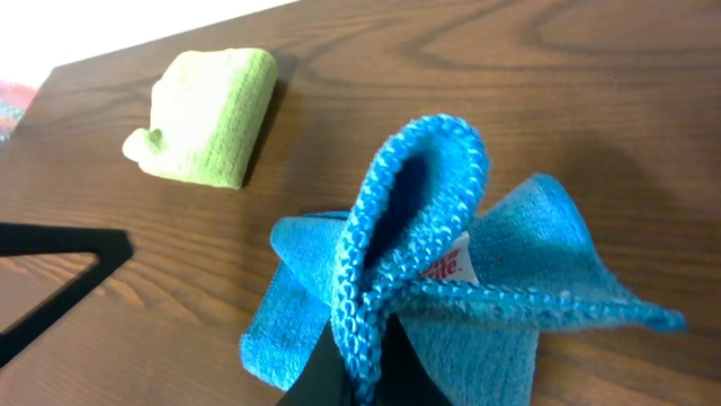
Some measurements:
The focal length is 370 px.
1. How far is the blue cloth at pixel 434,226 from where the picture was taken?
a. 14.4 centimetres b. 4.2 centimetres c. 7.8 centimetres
c. 7.8 centimetres
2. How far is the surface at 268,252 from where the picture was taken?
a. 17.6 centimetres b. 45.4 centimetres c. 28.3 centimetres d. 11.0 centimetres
c. 28.3 centimetres
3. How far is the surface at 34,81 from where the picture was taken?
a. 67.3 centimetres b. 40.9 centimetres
a. 67.3 centimetres
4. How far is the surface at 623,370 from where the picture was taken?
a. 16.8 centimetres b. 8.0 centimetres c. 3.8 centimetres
a. 16.8 centimetres
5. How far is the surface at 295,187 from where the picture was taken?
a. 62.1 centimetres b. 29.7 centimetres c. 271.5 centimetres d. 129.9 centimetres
b. 29.7 centimetres
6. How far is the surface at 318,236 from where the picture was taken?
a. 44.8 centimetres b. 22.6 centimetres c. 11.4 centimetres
b. 22.6 centimetres
